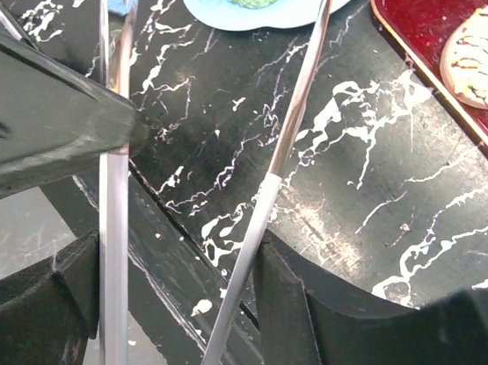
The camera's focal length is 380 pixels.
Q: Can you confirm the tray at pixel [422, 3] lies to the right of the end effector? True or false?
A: True.
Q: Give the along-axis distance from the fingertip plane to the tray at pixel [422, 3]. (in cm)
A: The gripper's remaining advance to be level with the tray at pixel [422, 3] is 21.2 cm.
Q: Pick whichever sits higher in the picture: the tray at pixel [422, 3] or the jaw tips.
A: The tray at pixel [422, 3] is higher in the picture.
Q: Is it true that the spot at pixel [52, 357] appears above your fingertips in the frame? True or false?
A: False.
